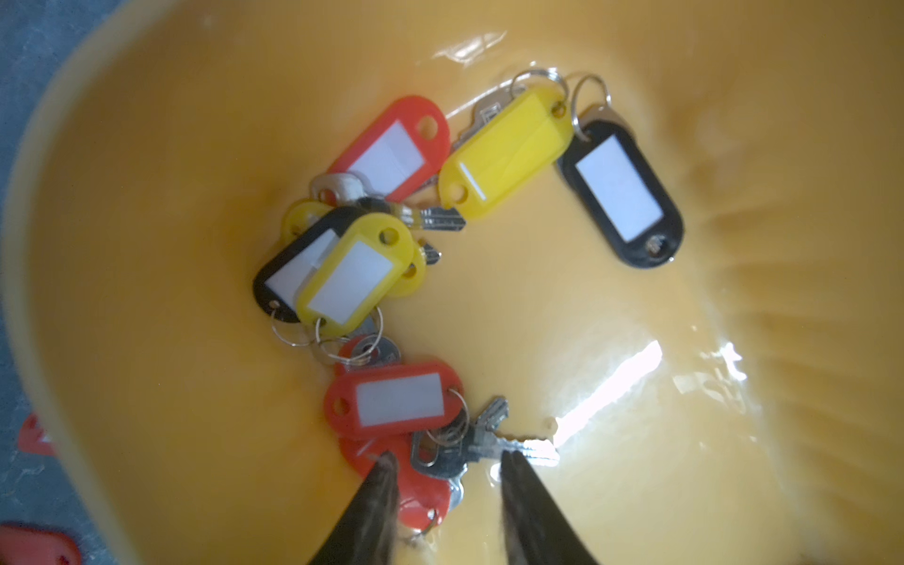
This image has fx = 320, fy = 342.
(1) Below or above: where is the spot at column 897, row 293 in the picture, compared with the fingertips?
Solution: Above
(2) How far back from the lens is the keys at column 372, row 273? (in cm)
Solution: About 10.1 cm
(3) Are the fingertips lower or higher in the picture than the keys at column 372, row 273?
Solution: Lower
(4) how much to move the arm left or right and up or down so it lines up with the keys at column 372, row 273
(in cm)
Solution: Left: 2.4 cm, then up: 4.6 cm
